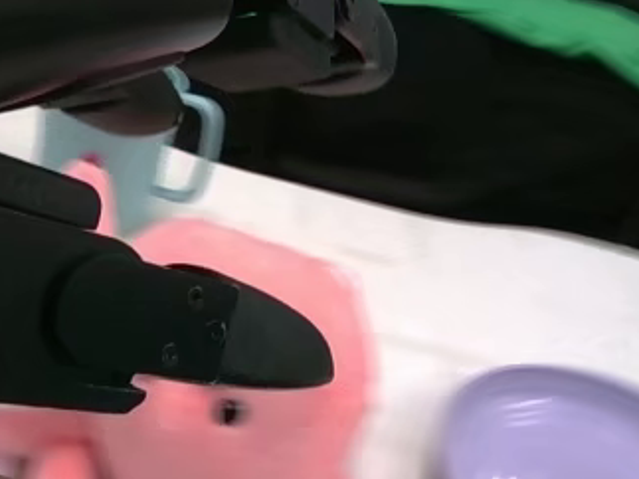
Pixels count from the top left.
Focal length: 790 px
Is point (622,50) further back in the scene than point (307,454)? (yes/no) Yes
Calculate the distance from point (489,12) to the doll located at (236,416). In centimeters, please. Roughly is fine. 74cm
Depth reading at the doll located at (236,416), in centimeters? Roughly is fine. 26cm
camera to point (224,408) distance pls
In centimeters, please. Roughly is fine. 26cm
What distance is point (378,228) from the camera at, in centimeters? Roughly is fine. 59cm
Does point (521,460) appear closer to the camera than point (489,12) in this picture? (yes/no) Yes
